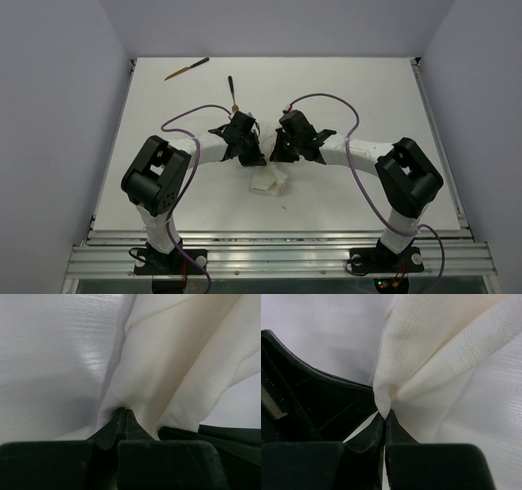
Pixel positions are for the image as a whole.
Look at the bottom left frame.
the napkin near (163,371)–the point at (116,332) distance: 0.058m
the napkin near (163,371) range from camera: 0.148m
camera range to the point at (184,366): 0.160m
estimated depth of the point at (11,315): 0.081m
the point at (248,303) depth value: 0.113m
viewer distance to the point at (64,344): 0.100m
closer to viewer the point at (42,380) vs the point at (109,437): The point at (109,437)
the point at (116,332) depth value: 0.114m
